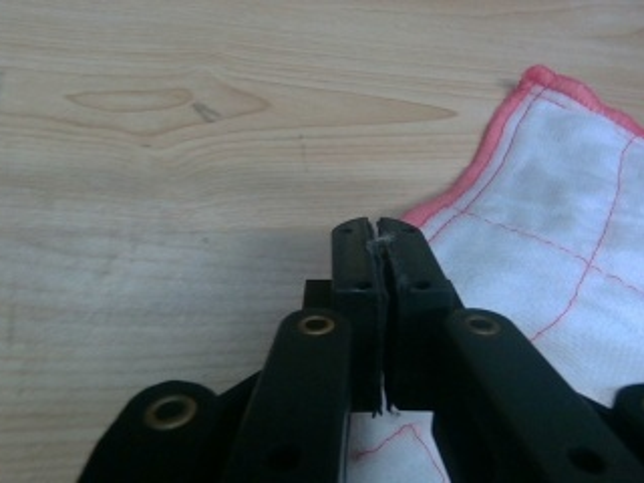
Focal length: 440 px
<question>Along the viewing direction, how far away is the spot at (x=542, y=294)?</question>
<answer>14.2 centimeters from the camera.</answer>
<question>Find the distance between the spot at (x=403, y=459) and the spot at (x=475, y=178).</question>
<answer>roughly 10.1 centimeters</answer>
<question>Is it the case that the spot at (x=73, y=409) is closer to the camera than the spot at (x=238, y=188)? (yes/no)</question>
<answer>yes</answer>
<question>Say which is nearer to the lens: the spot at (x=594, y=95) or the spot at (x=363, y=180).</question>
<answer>The spot at (x=363, y=180) is nearer.</answer>
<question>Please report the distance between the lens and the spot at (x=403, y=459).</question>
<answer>9.8 centimeters or so.</answer>
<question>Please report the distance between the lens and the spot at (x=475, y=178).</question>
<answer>Somewhere near 15.7 centimeters.</answer>
